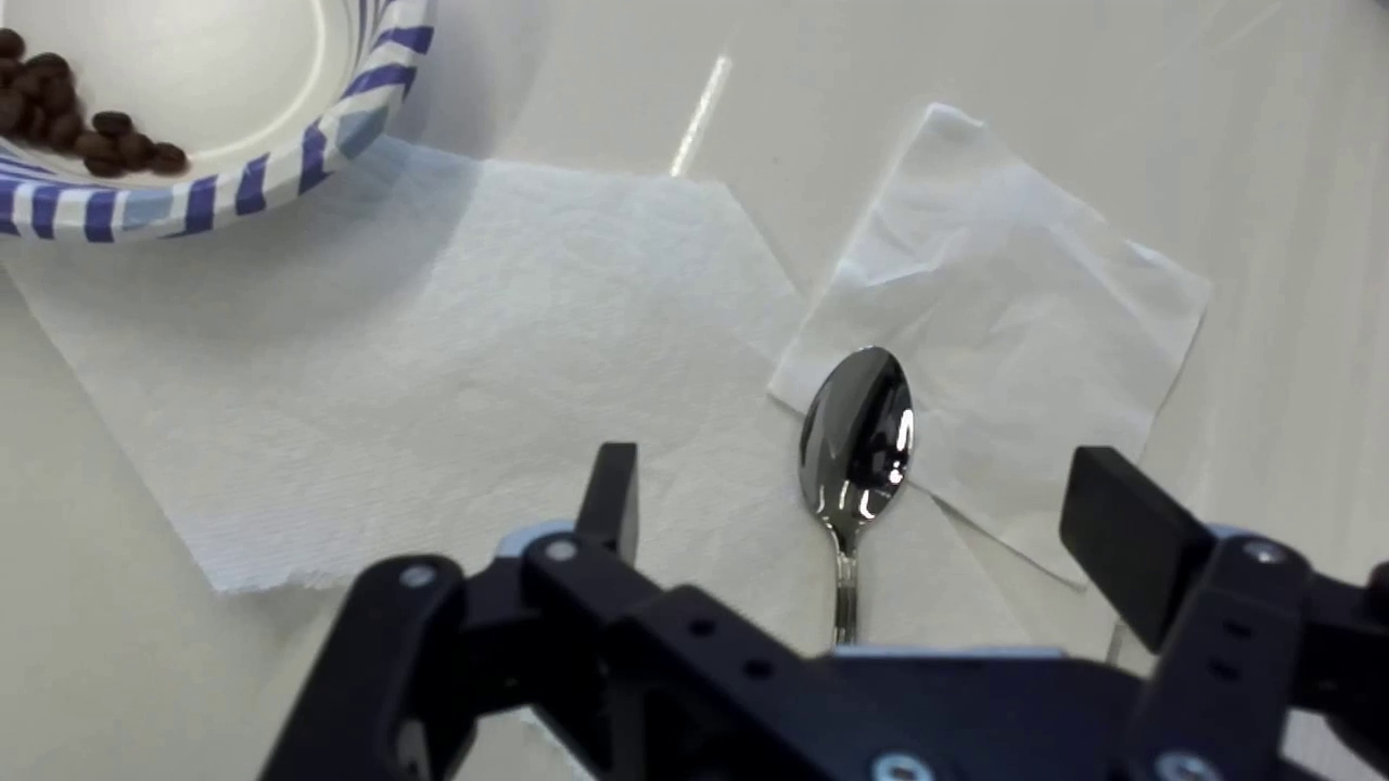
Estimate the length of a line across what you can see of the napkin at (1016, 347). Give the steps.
Actual size ≈ 12.3 cm
Edge pixels: (848, 248), (1149, 426)
Size in pixels = √((1149 - 848)² + (426 - 248)²) = 350 px
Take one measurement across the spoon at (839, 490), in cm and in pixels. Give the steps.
Actual size ≈ 2.8 cm
Edge pixels: (800, 481), (888, 503)
Size in pixels = √((888 - 800)² + (503 - 481)²) = 91 px
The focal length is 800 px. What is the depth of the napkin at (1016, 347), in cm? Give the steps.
Depth = focal length · actual size / size in pixels = 800 · 12.3 / 350 = 28.1 cm
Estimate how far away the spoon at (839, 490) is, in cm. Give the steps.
Depth = focal length · actual size / size in pixels = 800 · 2.8 / 91 = 24.6 cm
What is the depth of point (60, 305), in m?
0.202
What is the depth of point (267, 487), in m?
0.210
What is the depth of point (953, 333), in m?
0.262
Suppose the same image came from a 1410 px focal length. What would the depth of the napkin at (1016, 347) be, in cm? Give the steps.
Depth = focal length · actual size / size in pixels = 1410 · 12.3 / 350 = 49.6 cm
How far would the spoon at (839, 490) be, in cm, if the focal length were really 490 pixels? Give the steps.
Depth = focal length · actual size / size in pixels = 490 · 2.8 / 91 = 15.1 cm
